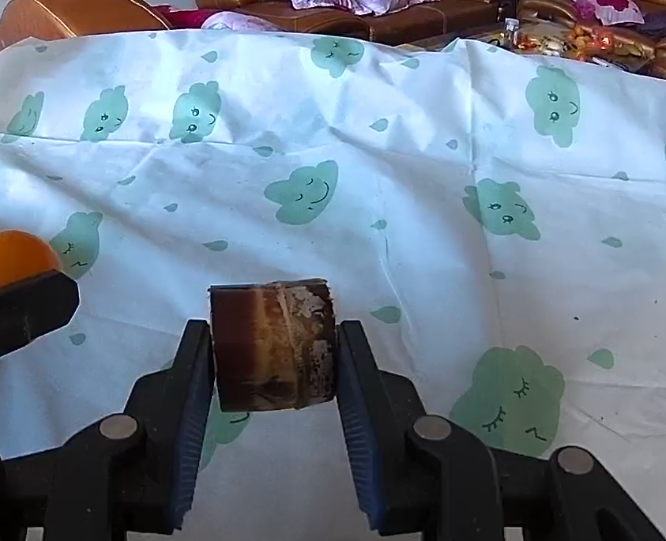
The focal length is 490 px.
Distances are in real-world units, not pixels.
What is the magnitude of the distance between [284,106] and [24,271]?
269 millimetres

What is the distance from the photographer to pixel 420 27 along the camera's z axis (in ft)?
7.796

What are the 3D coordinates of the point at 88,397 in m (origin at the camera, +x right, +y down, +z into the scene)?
(-0.099, 0.055, 0.178)

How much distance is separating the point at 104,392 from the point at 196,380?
0.363ft

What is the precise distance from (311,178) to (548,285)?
0.163m

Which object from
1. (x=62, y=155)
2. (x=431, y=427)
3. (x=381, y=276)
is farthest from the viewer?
(x=62, y=155)

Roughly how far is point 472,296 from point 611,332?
0.241 ft

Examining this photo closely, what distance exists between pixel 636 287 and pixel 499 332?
0.100 metres

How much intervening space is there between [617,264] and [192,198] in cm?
25.8

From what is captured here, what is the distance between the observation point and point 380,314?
0.220 meters

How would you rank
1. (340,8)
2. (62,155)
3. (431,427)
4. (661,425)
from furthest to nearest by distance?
(340,8), (62,155), (661,425), (431,427)

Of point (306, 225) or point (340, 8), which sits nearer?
point (306, 225)

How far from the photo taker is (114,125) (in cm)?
37.2

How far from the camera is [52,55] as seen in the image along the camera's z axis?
1.298ft

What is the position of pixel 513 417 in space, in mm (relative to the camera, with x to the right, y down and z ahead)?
(68, 55, 167)

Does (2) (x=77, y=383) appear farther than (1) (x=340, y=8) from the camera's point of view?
No

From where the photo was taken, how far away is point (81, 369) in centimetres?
18.8

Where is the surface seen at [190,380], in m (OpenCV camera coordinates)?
(-0.028, 0.023, 0.094)

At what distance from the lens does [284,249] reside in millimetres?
254

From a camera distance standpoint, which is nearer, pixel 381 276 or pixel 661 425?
pixel 661 425

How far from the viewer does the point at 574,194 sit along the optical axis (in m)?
0.294

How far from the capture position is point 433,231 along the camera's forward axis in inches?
9.90

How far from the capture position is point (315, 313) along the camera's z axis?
116mm
